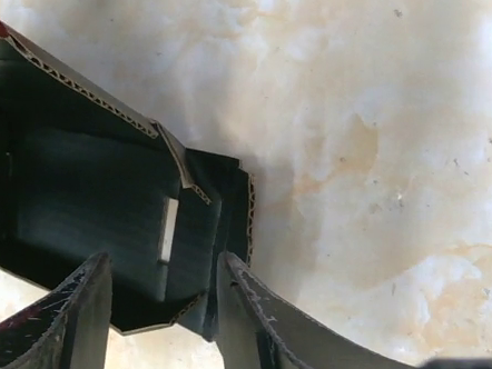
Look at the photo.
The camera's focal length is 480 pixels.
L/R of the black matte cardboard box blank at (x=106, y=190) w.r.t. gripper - Left.
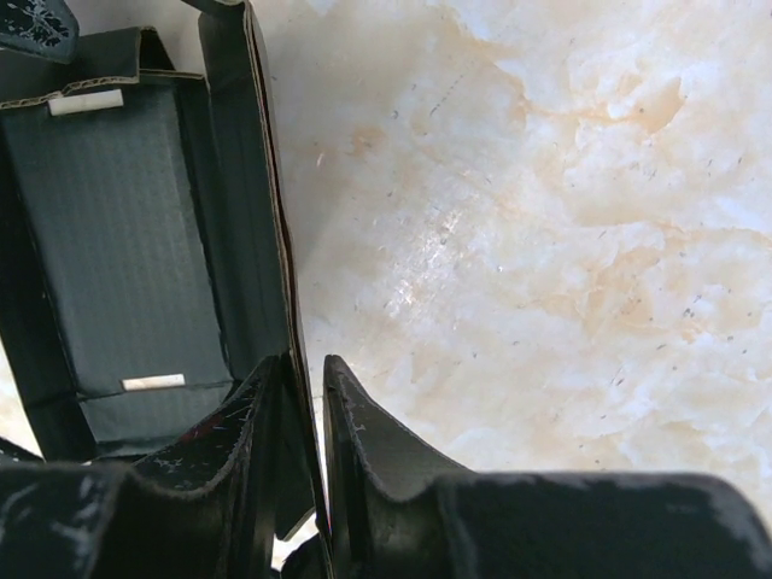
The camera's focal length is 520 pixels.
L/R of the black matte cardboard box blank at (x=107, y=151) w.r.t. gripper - Left.
